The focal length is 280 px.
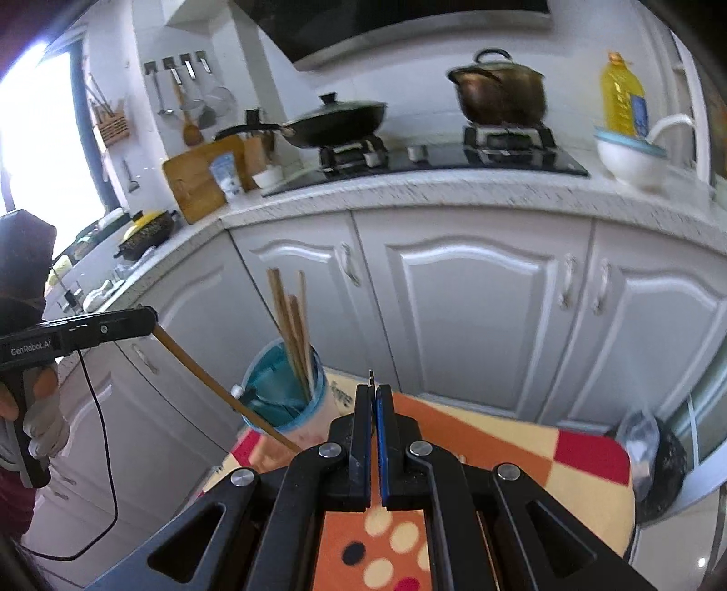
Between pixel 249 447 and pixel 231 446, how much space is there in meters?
0.59

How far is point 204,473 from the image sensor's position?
0.75m

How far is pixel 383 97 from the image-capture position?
0.77 metres

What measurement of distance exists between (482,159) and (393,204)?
0.20m

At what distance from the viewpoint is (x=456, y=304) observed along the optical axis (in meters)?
0.56

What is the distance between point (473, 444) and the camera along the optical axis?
1.072ft

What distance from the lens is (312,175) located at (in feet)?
2.31

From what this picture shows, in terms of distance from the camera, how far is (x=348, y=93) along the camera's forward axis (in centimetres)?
79.6

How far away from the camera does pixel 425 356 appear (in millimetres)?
720

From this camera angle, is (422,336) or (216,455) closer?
(422,336)

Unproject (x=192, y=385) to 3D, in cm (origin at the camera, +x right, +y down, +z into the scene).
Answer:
(-52.4, 19.2, 71.7)

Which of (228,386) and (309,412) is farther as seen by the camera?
(228,386)

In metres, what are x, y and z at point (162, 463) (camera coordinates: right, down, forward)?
(-0.636, 0.441, 0.618)

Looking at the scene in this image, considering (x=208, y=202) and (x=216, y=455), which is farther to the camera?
(x=208, y=202)

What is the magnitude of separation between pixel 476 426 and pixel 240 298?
2.547 ft

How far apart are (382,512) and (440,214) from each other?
18.02 inches

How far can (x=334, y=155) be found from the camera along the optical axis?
0.68m
